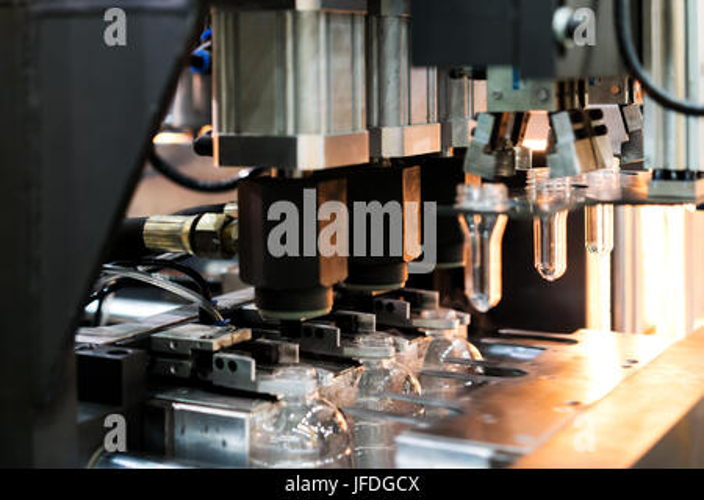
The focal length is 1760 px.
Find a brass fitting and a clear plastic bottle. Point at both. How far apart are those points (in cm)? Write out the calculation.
Brass fitting: at (193, 235), depth ≈ 127.1 cm
Clear plastic bottle: at (380, 402), depth ≈ 125.9 cm
Difference in the image plane ≈ 18.1 cm
Depth difference = 127.1 - 125.9 = 1.2 cm
Distance = √(difference in the image plane² + depth difference²) = √(18.1² + 1.2²) = 18.1 cm
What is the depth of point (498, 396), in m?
1.22
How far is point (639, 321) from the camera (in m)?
1.67
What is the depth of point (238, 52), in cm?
113.9
